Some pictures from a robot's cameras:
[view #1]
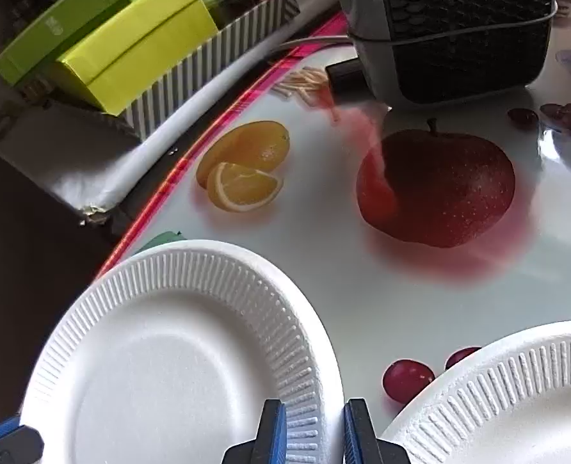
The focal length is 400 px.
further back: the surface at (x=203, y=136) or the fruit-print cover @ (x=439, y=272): the surface at (x=203, y=136)
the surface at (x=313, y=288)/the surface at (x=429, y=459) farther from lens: the surface at (x=313, y=288)
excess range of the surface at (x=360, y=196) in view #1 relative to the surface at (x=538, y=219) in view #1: 0.04m
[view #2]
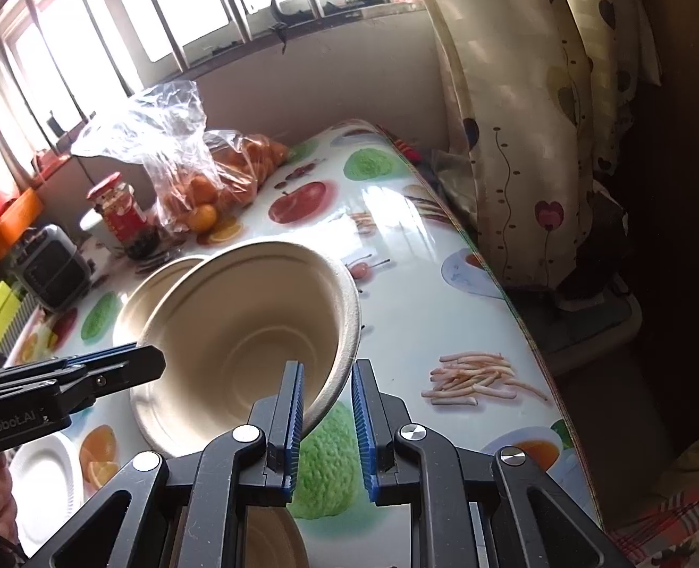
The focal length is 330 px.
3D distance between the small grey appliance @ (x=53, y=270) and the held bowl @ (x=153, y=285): 0.29m
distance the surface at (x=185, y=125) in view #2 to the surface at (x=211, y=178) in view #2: 0.13m
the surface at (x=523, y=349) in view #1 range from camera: 0.11m
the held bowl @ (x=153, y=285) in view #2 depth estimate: 0.30m
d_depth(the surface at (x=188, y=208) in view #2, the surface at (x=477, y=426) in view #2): 0.23m
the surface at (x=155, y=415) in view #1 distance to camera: 0.15m
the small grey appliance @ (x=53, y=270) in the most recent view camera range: 0.38m
